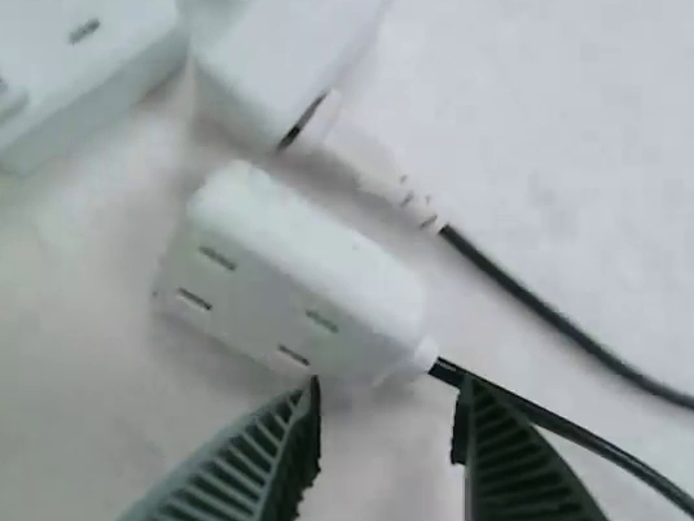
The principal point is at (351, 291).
Q1. From the gripper camera's point of view, where exactly is the white plug? Please answer with x, y, z in centimetres using the axes x right, y down, z forward.
A1. (-1.2, -4.1, 10.3)

